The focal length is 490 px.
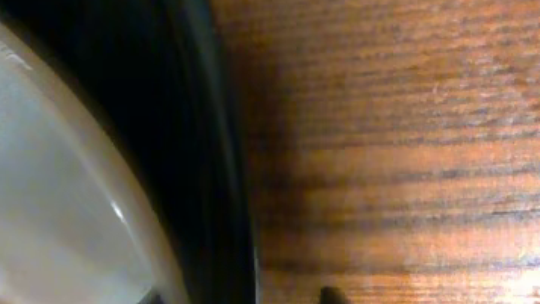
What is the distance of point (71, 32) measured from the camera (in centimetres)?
11.8

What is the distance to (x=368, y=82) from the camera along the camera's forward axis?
107mm

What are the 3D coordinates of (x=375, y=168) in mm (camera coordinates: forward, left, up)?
(109, -23, -4)

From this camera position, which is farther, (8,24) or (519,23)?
(8,24)

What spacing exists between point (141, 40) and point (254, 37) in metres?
0.027

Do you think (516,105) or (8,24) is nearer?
(516,105)

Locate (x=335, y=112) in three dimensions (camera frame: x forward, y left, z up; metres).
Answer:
(0.110, -0.014, 0.009)

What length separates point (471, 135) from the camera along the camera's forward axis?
0.103 metres

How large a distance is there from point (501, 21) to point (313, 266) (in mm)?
66

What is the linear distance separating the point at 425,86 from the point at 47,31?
91 mm

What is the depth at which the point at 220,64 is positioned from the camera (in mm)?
109

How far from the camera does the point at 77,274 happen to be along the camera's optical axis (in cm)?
11.2

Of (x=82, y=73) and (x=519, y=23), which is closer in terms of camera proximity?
(x=519, y=23)

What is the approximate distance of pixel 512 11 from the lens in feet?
0.323

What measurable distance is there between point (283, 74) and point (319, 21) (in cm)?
1.4

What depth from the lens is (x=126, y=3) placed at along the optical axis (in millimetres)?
113

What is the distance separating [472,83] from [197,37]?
0.059 metres

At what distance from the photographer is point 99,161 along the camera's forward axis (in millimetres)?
108

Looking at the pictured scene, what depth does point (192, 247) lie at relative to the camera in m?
0.113

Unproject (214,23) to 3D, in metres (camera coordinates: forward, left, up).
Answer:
(0.110, 0.013, 0.029)

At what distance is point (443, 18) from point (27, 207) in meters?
0.101
